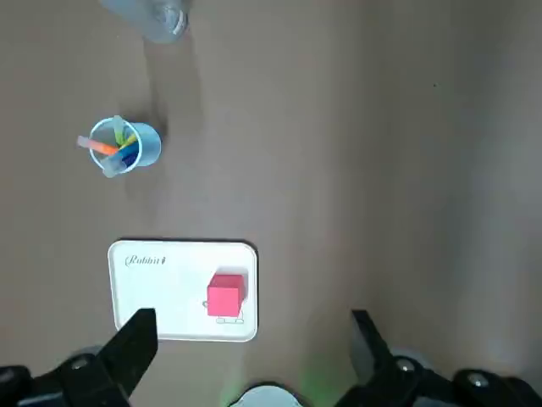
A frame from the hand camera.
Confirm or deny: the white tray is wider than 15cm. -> Yep
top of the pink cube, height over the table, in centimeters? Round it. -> 6
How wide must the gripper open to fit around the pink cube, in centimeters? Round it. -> 7
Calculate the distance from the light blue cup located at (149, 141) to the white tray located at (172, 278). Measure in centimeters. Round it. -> 28
